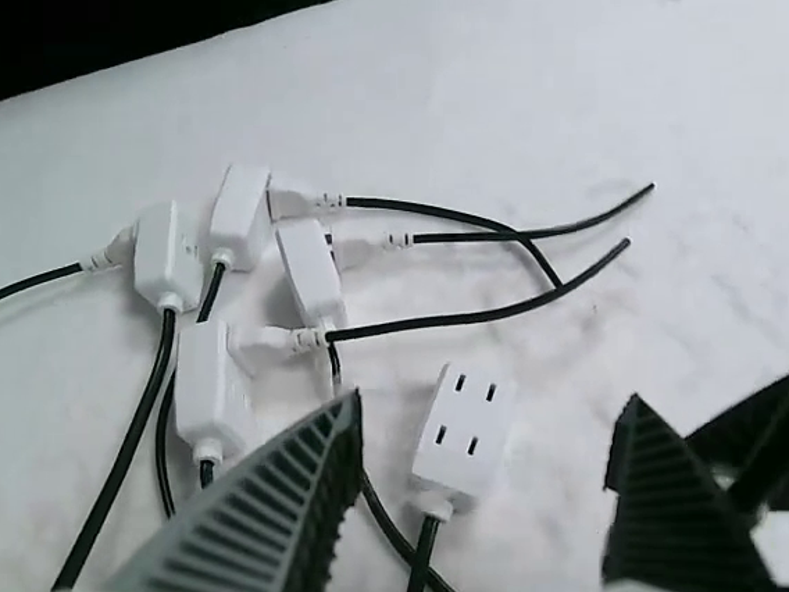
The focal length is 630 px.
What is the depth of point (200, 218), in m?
0.331
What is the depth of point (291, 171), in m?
0.347
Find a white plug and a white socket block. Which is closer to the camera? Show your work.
White plug: at (459, 456), depth ~ 21.7 cm
White socket block: at (168, 271), depth ~ 27.4 cm
Comparison: 21.7 < 27.4
Answer: white plug
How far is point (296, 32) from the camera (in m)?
0.432
